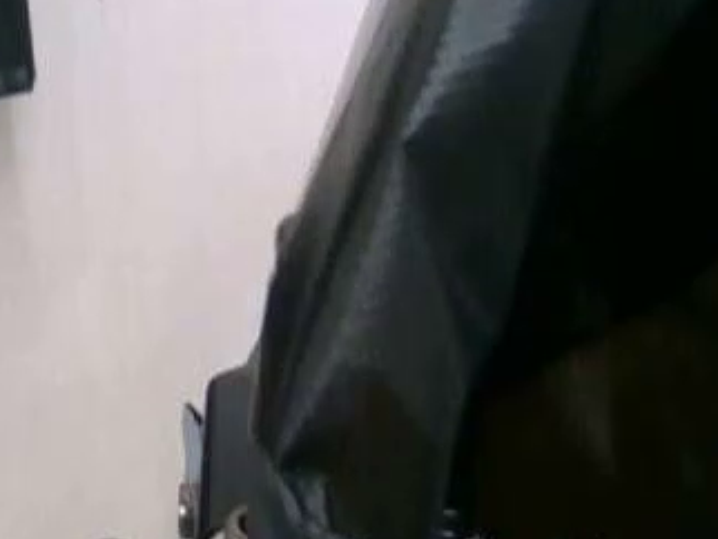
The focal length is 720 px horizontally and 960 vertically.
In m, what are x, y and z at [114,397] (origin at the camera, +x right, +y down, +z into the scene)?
(-0.192, 0.075, 0.545)

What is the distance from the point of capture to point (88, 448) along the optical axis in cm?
52.9

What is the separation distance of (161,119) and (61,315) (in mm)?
137

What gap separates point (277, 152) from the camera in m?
0.678

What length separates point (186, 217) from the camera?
1.912 feet

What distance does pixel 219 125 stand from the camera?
1.976 feet

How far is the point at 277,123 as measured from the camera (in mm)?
671

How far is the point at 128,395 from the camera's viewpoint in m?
0.556

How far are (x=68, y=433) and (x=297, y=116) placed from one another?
317 millimetres

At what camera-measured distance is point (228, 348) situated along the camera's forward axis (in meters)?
0.653

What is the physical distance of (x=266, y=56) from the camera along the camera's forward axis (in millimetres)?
644

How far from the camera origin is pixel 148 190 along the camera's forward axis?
542mm

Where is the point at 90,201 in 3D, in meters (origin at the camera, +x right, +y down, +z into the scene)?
(-0.191, -0.037, 0.496)

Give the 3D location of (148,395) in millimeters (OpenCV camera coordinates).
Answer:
(-174, 78, 576)

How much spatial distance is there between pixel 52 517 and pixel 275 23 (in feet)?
1.201
